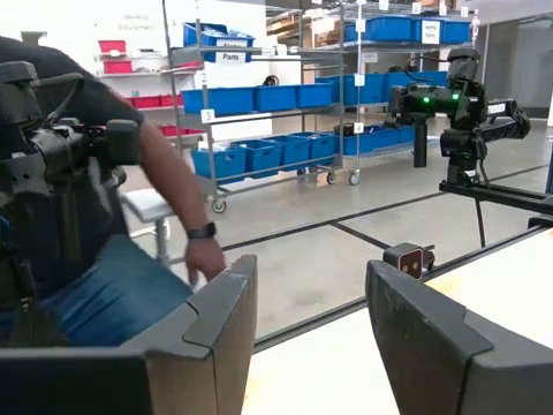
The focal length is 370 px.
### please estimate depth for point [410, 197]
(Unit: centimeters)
Roughly 309cm.

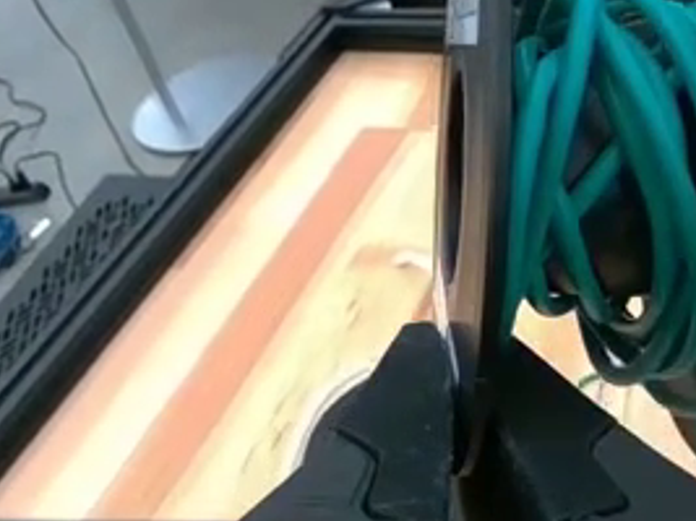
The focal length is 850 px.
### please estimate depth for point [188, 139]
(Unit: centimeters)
Roughly 187cm.

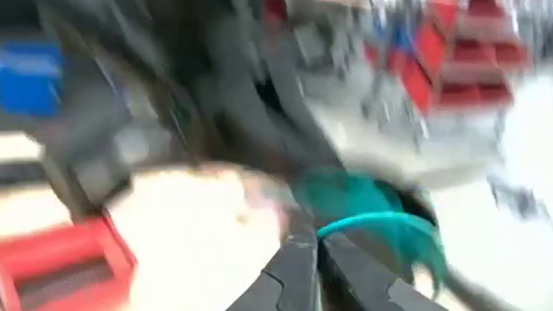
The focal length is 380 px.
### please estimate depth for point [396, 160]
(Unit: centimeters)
Roughly 272cm.

